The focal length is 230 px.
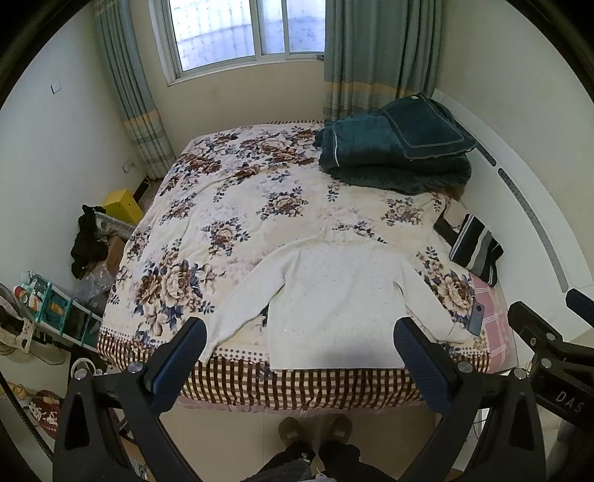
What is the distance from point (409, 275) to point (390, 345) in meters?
0.29

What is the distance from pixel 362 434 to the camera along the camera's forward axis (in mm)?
822

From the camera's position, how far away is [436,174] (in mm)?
932

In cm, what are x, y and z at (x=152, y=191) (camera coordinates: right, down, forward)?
(-152.8, -62.5, 198.9)

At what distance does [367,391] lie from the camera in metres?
0.59

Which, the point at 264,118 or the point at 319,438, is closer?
the point at 319,438

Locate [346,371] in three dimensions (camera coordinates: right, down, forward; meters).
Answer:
(0.150, 0.372, 0.622)

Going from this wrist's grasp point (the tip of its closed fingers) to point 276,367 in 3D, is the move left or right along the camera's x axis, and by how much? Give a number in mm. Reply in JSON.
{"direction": "left", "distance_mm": 65}

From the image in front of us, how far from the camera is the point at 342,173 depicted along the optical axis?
1.09m

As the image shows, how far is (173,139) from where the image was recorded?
5.962ft

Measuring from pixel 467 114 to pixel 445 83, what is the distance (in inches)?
15.42

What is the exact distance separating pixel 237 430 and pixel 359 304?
35.85 inches

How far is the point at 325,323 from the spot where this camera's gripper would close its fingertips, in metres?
0.63

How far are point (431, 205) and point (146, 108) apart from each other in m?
2.31

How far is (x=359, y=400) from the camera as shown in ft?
1.92

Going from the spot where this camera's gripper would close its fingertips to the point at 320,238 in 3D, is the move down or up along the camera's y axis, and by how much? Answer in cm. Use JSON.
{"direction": "up", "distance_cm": 8.4}

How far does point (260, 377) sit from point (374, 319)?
420 millimetres

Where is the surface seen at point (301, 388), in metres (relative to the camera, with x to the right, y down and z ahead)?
(0.012, 0.423, 0.606)

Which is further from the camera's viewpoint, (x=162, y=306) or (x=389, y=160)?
(x=389, y=160)

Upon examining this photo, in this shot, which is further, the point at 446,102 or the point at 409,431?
the point at 446,102

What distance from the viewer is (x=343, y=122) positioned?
3.646ft

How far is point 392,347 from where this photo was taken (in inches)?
25.67

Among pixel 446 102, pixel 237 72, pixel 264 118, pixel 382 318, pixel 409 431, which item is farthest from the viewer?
pixel 264 118

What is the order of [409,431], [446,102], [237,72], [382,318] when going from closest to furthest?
[382,318]
[409,431]
[446,102]
[237,72]

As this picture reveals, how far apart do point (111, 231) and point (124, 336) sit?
1.05m

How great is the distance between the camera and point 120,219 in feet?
4.95

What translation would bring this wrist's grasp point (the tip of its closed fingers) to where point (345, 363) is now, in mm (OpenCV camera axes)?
(150, 316, 503)
